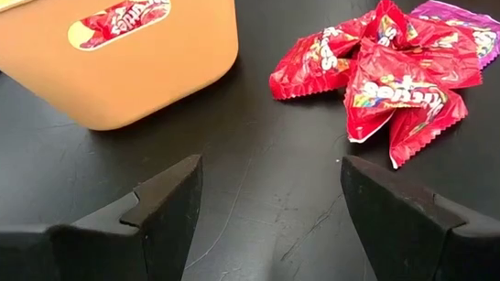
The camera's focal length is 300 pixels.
(1) In the camera image, which side of the purple packet at column 495, row 35 is the gripper on: left or right?
1. right 2. left
Solution: 2. left
(2) right or left: to end up in the horizontal centre of the frame, which way does the yellow bin at column 105, row 25 move?
1. right 2. left
Solution: 1. right
